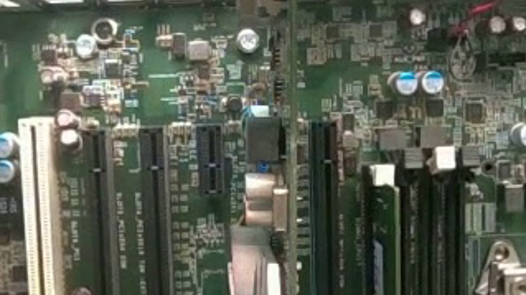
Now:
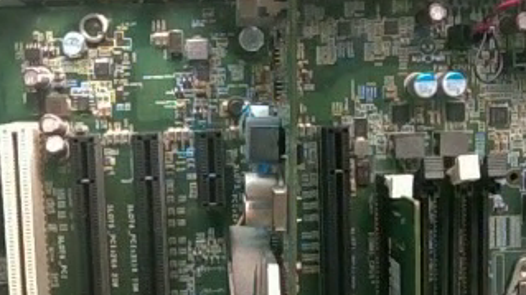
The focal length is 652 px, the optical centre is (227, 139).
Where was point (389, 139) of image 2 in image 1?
[374, 132]
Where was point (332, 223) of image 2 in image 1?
[321, 209]
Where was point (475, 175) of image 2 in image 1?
[451, 165]
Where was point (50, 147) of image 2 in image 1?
[64, 140]
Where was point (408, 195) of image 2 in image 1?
[390, 183]
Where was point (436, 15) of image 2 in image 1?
[416, 20]
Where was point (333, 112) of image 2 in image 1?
[323, 108]
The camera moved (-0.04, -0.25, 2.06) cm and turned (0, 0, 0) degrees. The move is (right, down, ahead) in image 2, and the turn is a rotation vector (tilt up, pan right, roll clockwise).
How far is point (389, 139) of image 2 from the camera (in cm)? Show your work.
In image 1: (374, 132)
Lens distortion: small
With the camera's turn undone = (374, 132) rotated by (0, 0, 0) degrees = (374, 132)
Disparity in x = 374 - 389 = -15 px
Pixels from centre = 374 - 227 = 147 px
Depth = (focal length × move right - pixels from centre × move ahead) / disparity = (652 × (-0.04) - 147 × 2.06) / (-15) = (-26.08 - 302.82) / (-15) = -328.9 / (-15) = 21.9 cm
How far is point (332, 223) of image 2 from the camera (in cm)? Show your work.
In image 1: (321, 209)
Lens distortion: small
With the camera's turn undone = (321, 209) rotated by (0, 0, 0) degrees = (321, 209)
Disparity in y = 209 - 223 = -14 px
Pixels from centre = 209 - 139 = 70 px
Depth = (focal length × move down - pixels from centre × move ahead) / disparity = (652 × (-0.25) - 70 × 2.06) / (-14) = (-163 - 144.2) / (-14) = -307.2 / (-14) = 21.9 cm
